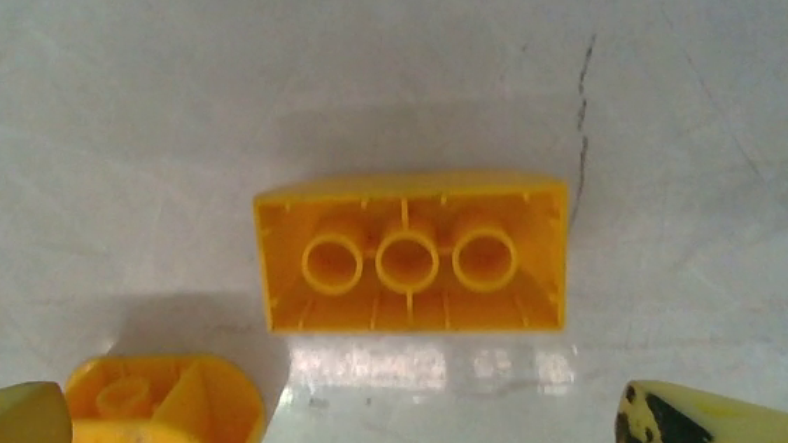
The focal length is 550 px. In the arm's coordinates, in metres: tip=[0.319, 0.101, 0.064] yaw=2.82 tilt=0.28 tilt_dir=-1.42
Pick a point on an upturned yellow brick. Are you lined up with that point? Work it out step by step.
Upturned yellow brick: pixel (410, 251)
Going straight down, the gripper lands at: (358, 337)
Gap right in the picture ≈ 0.011 m
Gap up in the picture ≈ 0.017 m
Picture right, in the arm's axes = (cos(yaw), sin(yaw)) = (cos(2.82), sin(2.82)) = (-0.949, 0.316)
Picture up, in the arm's axes = (-sin(yaw), cos(yaw)) = (-0.316, -0.949)
Move = gap right × picture right + gap up × picture up = 0.011 × (-0.949, 0.316) + 0.017 × (-0.316, -0.949) = (-0.016, -0.013) m
New position = tip + move = (0.319, 0.101) + (-0.016, -0.013) = (0.303, 0.088) m
Length of the move = √((-0.016)² + (-0.013)²) = 0.021 m
Lined up (within 0.02 m)? 0.021 ≥ 0.02, so no
